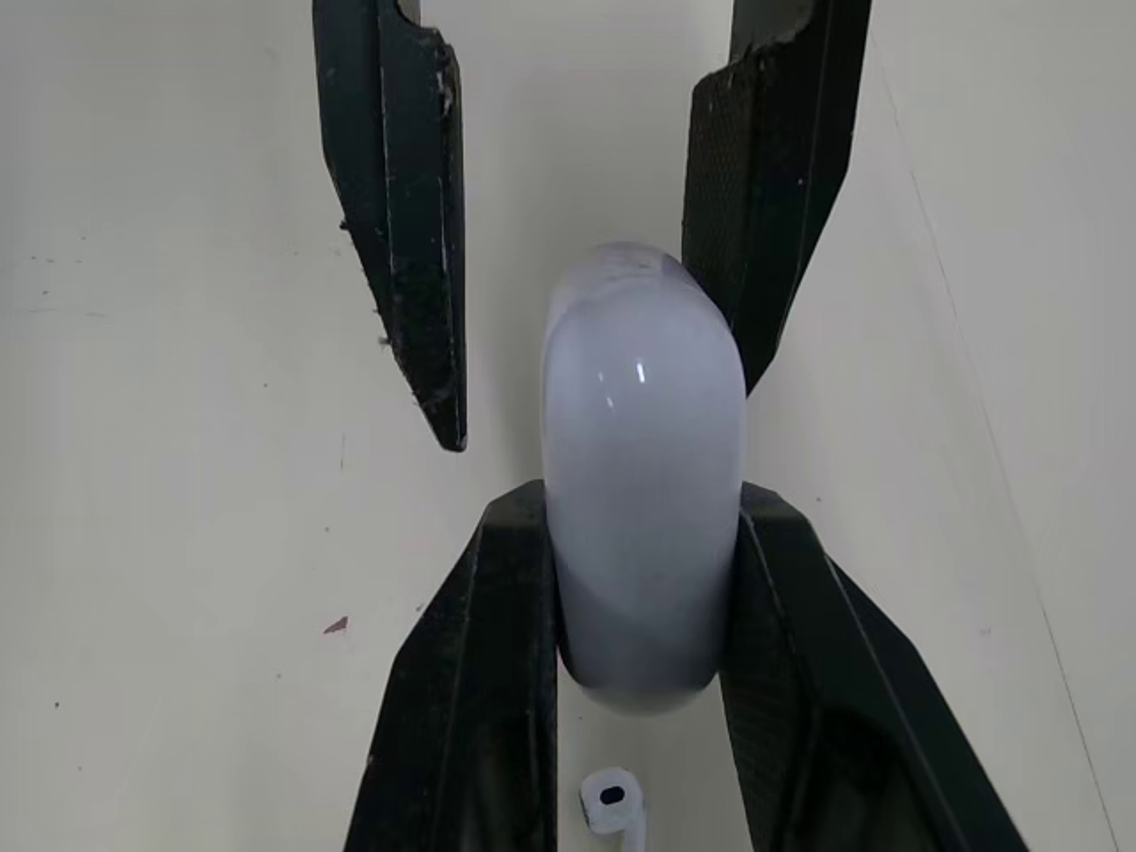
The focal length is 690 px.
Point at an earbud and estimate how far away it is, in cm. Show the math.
Pixel: (609, 790)
Edges: (587, 816), (643, 806)
Apparent size = √((643 - 587)² + (816 - 806)²) = 57 px
Actual size ≈ 1.3 cm
Depth = focal length × actual size / apparent size = 690 × 1.3 / 57 = 15.7 cm
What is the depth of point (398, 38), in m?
0.075
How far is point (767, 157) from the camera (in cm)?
8.4
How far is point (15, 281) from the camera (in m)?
0.185
